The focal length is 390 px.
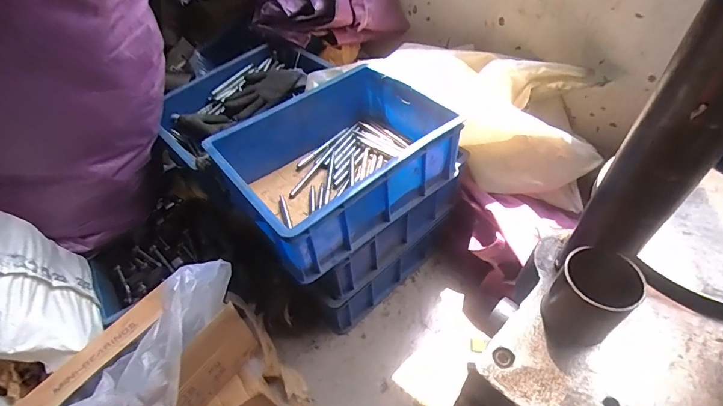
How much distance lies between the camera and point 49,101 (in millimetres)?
605

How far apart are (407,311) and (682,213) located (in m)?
0.567

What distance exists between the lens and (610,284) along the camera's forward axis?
36.7cm

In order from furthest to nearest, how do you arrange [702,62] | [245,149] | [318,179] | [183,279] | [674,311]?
[318,179] → [245,149] → [183,279] → [674,311] → [702,62]

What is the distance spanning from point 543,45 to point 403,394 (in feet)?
2.811

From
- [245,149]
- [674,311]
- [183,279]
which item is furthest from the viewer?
[245,149]

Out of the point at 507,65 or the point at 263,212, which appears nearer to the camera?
the point at 263,212

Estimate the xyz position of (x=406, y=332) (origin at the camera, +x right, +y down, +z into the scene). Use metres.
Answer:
(0.102, 0.290, 0.878)

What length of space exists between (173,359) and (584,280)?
0.505m

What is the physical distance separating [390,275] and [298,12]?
659 millimetres

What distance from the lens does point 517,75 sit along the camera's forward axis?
831 millimetres

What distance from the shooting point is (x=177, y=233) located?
3.199ft

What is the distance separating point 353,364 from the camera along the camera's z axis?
84.9 centimetres

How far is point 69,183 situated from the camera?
719mm

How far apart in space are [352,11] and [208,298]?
709mm

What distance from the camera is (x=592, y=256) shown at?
38.7cm

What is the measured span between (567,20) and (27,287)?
1.158 meters

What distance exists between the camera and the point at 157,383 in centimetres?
51.3

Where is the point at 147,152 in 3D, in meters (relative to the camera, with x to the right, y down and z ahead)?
(-0.434, -0.102, 0.795)

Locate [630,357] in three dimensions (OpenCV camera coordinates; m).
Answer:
(0.277, 0.159, 0.403)

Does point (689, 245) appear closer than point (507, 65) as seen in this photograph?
Yes

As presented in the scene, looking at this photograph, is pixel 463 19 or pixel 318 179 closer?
pixel 318 179

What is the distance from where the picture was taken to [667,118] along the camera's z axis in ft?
0.981
